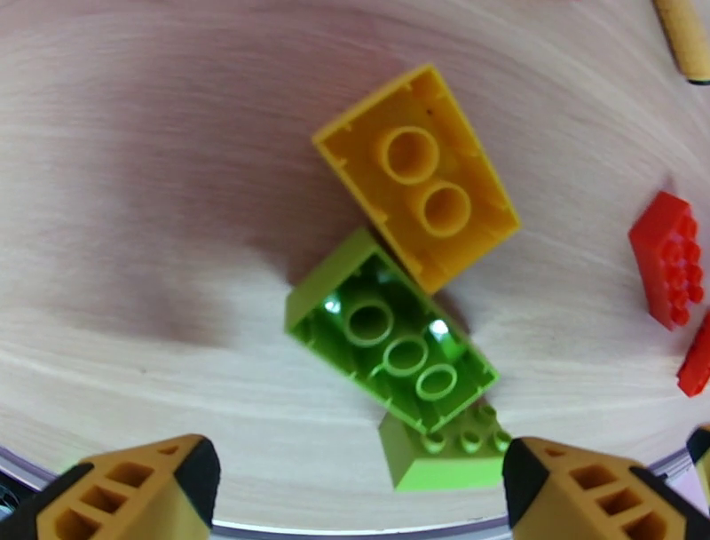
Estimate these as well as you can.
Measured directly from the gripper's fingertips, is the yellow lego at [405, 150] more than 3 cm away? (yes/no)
yes
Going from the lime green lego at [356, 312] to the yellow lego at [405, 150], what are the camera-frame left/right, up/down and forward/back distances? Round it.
1 cm to the right, 4 cm up and 2 cm back
